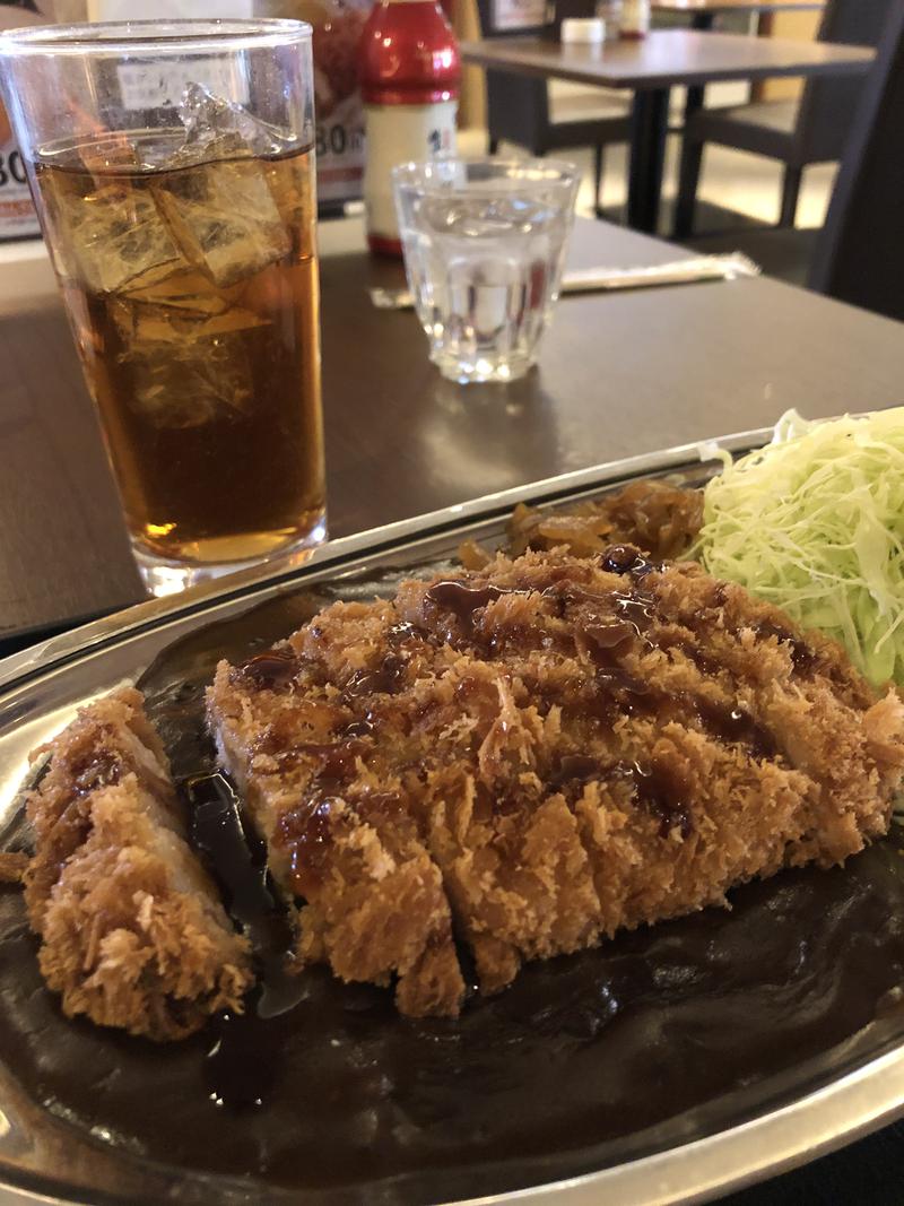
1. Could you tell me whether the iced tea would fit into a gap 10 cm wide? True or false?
True.
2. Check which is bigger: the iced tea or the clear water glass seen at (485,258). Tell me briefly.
The iced tea is bigger in reality.
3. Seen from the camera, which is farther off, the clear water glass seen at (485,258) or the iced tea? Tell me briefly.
The clear water glass.
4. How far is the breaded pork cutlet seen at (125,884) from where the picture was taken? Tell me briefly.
It's about 27.5 cm away.
